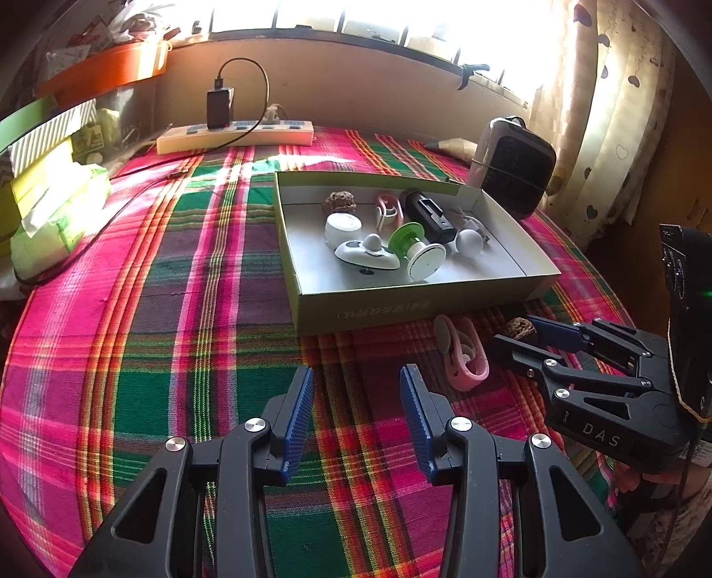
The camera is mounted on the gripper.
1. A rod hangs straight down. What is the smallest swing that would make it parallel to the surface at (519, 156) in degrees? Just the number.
4
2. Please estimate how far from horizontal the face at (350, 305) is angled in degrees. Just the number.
90
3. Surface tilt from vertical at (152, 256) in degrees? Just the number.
90
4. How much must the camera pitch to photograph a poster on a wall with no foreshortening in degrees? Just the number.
45
